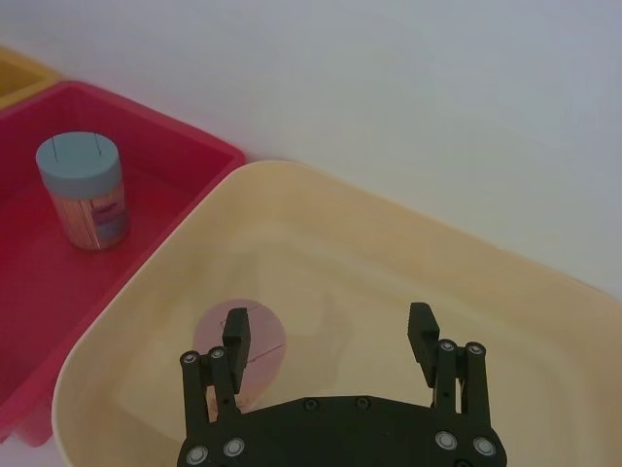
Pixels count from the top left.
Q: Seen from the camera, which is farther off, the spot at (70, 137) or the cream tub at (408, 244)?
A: The cream tub at (408, 244) is more distant.
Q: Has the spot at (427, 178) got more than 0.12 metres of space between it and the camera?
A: Yes.
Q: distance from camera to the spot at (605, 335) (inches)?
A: Approximately 12.0 inches.
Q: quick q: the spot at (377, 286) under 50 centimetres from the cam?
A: Yes.
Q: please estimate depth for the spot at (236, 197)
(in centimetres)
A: Estimated at 29.8 centimetres.
